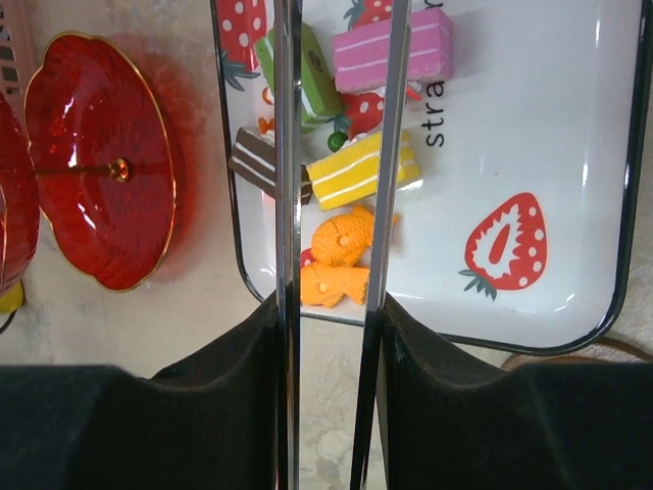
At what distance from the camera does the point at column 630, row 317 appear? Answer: 8.7in
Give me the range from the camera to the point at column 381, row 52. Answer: 8.9in
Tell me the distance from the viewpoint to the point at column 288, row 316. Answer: 4.5in
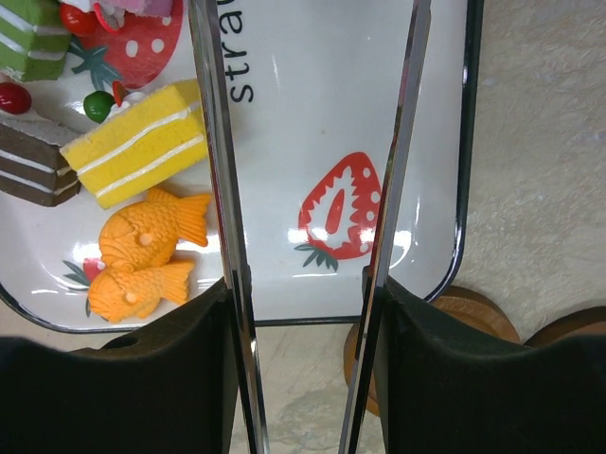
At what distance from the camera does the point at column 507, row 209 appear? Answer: 7.7in
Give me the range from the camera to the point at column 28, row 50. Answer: 5.8in
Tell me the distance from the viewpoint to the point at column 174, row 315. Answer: 3.7in
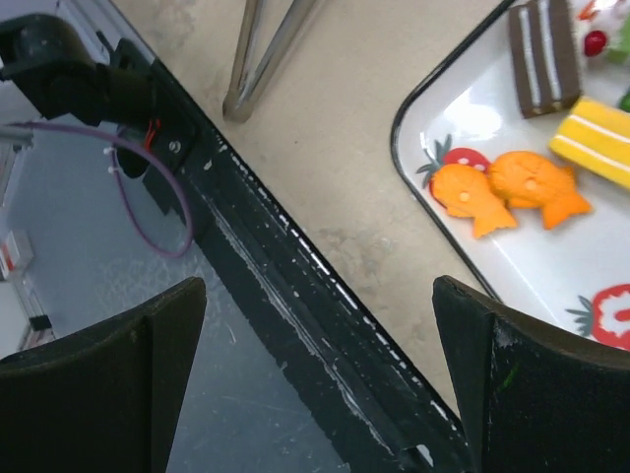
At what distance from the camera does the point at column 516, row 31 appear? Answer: 9.2in
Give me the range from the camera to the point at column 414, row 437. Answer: 12.3in
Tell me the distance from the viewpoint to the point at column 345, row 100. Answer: 13.1in
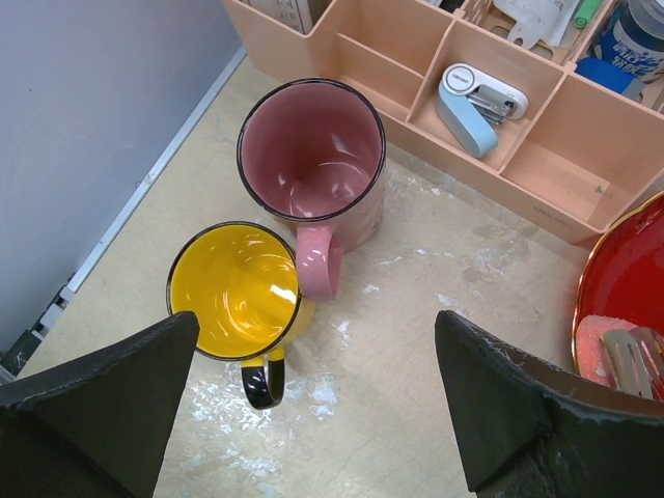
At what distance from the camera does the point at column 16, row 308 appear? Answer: 14.0in
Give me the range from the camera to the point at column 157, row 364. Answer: 4.5in
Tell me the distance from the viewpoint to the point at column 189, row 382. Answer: 13.0in
